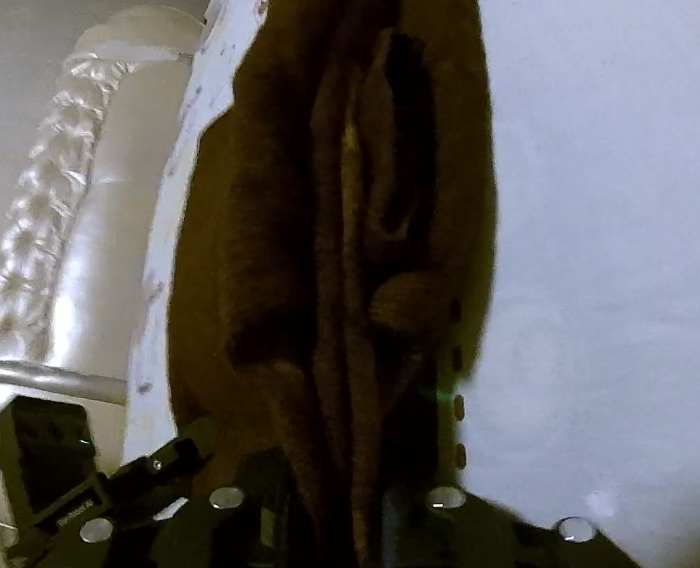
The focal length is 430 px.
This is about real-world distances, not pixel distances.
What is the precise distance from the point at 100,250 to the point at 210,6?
1284mm

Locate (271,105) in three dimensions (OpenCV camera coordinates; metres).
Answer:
(-0.022, -0.050, 0.111)

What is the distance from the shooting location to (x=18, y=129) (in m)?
1.302

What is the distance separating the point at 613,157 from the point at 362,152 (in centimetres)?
5.9

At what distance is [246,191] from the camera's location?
102 millimetres

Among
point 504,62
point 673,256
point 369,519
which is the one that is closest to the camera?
point 673,256

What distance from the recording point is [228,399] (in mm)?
183

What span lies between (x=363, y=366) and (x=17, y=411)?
9.26 inches

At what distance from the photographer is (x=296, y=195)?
0.341ft

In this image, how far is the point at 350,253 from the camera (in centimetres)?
9.6

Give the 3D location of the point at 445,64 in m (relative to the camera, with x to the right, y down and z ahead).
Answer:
(0.028, -0.065, 0.113)

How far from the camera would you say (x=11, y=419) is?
185 millimetres

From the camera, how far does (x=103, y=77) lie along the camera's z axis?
4.349 ft

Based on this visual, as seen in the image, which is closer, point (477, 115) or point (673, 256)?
point (673, 256)

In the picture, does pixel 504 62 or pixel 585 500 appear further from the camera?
pixel 504 62

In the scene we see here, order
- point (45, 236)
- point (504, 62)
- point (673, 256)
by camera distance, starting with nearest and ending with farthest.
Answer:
point (673, 256), point (504, 62), point (45, 236)

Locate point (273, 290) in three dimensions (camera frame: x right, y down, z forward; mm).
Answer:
(-17, 1, 93)

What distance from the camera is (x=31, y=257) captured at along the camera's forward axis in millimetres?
1036

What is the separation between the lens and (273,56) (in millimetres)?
117

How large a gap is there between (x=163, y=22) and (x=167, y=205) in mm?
1150

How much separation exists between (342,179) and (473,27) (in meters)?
0.071

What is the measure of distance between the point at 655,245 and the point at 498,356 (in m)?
0.043

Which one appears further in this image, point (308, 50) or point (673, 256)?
point (308, 50)
